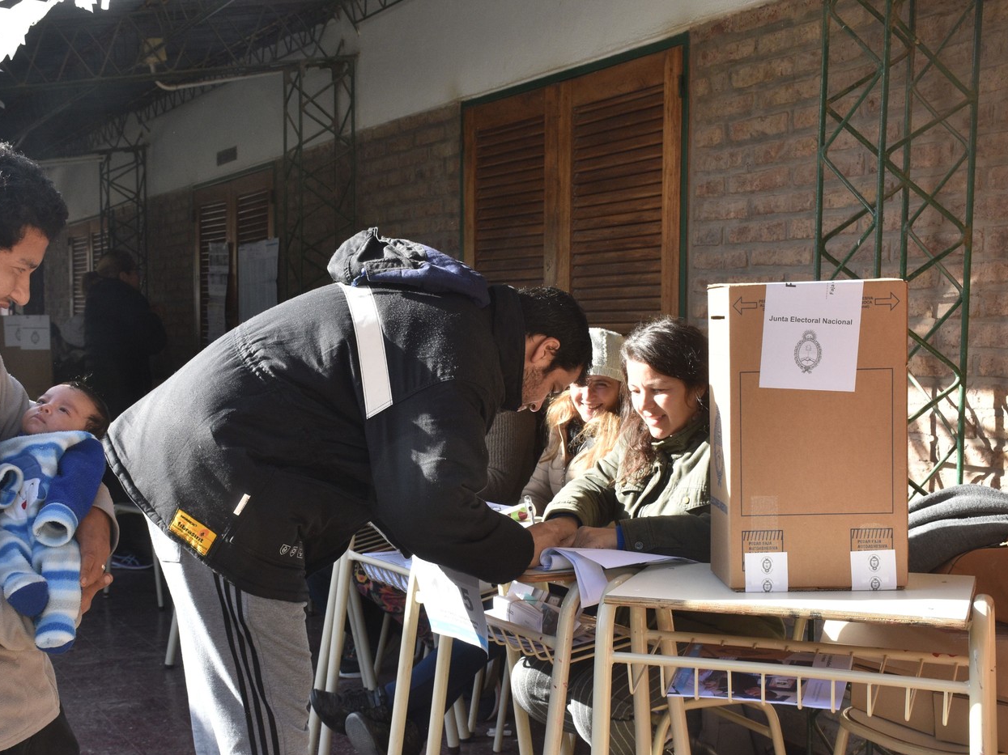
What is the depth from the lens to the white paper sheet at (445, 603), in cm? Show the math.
Opposite edges: (412, 555), (486, 651)
Real size parallel to the image plane ~ 26.2 cm
Apparent size = sqrt((486 - 412)**2 + (651 - 555)**2) = 121 px
Focal length ~ 1110 px
Depth = focal length * real size / apparent size = 1110 * 26.2 / 121 = 240.3 cm
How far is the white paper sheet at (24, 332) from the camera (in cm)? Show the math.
Opposite edges: (3, 332), (50, 332)
Real size parallel to the image plane ~ 32.4 cm
Apparent size = 50 - 3 = 47 px
Depth = focal length * real size / apparent size = 1110 * 32.4 / 47 = 765.2 cm
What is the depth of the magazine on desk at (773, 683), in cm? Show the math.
Opposite edges: (678, 670), (847, 684)
Real size parallel to the image plane ~ 33.1 cm
Apparent size = sqrt((847 - 678)**2 + (684 - 670)**2) = 170 px
Depth = focal length * real size / apparent size = 1110 * 33.1 / 170 = 216.1 cm
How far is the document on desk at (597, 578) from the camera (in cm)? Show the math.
Opposite edges: (540, 555), (685, 558)
Real size parallel to the image plane ~ 29.1 cm
Apparent size = sqrt((685 - 540)**2 + (558 - 555)**2) = 145 px
Depth = focal length * real size / apparent size = 1110 * 29.1 / 145 = 222.8 cm
